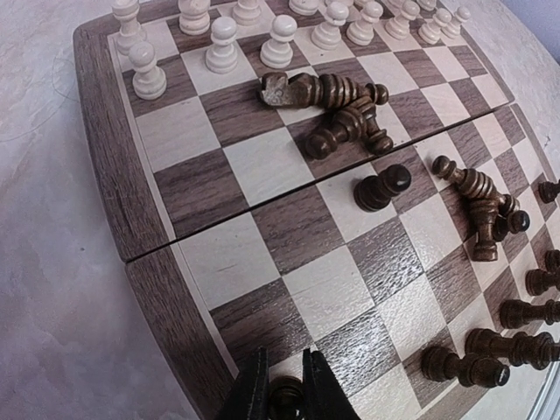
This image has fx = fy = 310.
How big is the sideways gap from the hand to the small dark pawn at (x=518, y=220), and which way?
Answer:
4.6 inches right
Robot, is the board at (x=306, y=270) under 0.9 inches from your finger tips? Write 1 for yes and 0 for no.
Answer:
0
What's the camera depth reading for the small dark pawn at (x=518, y=220)?
Answer:
4.8 inches
